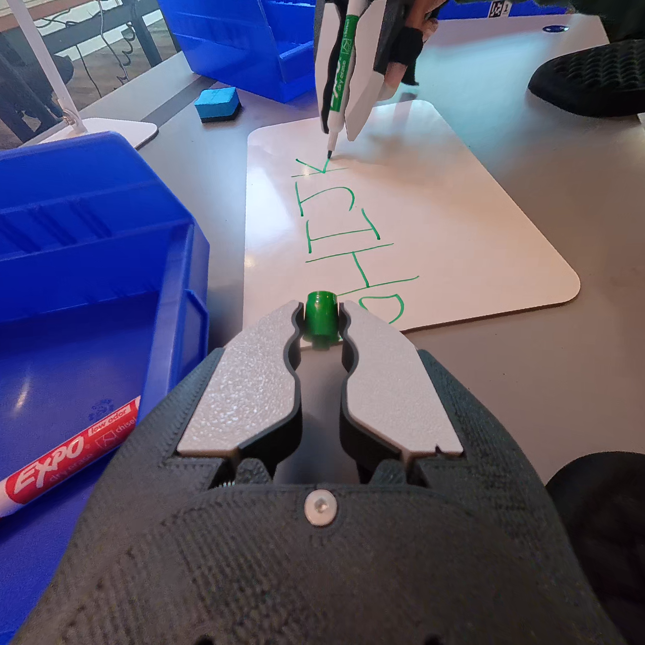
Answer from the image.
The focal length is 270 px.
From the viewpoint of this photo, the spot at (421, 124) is 31 cm away.
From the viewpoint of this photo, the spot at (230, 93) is 37 cm away.
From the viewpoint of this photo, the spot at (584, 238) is 20 cm away.
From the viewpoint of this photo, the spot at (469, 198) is 24 cm away.
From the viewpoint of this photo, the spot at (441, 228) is 22 cm away.
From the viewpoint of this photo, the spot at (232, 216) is 26 cm away.
